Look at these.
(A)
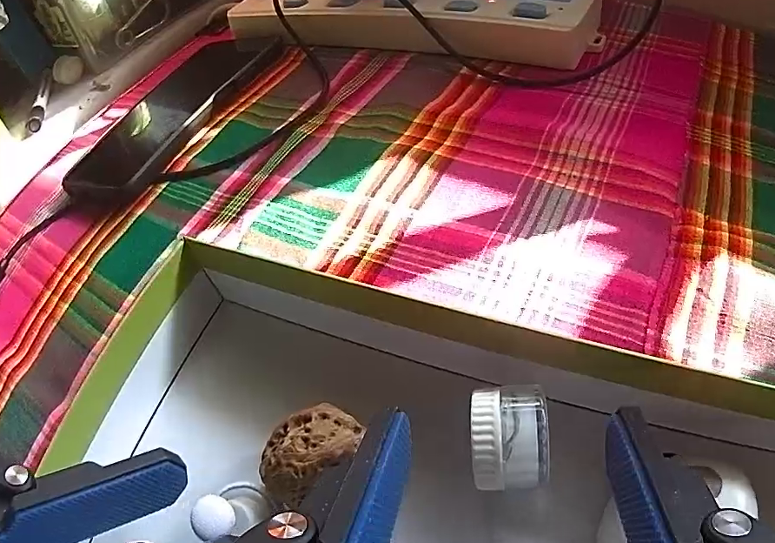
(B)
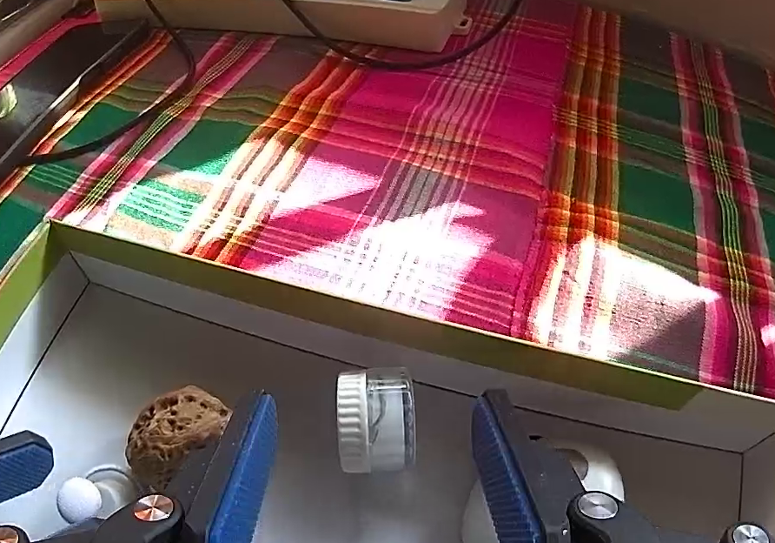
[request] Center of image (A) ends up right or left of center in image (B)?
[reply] left
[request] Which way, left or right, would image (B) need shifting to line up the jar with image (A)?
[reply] right
